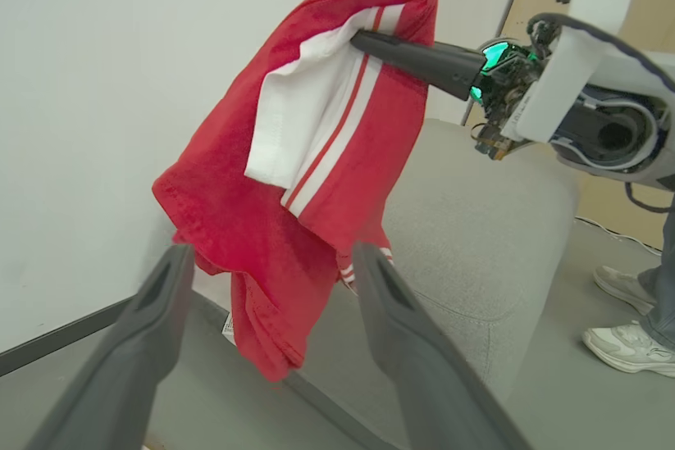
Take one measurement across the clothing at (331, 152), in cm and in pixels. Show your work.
True size ~ 12.0 cm
Opposite edges: (236, 78), (386, 195)
Size in the image = sqrt((386 - 236)**2 + (195 - 78)**2) = 190 px
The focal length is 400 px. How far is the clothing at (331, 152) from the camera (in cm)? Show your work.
Depth = focal length * true size / size in the image = 400 * 12.0 / 190 = 25.3 cm
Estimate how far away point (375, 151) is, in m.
0.251
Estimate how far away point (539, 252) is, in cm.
63.3
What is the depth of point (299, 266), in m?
0.300
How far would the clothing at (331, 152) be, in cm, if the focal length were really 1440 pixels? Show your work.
Depth = focal length * true size / size in the image = 1440 * 12.0 / 190 = 90.9 cm
